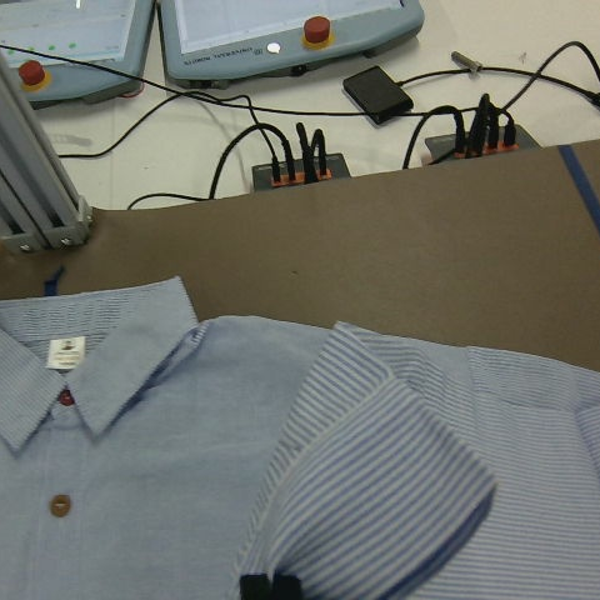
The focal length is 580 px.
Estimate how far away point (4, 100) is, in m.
0.34
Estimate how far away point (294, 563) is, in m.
0.16
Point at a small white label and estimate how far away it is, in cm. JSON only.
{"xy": [66, 350], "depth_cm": 41.0}
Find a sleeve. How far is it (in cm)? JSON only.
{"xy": [373, 496], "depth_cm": 16.4}
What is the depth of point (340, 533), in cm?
16.0
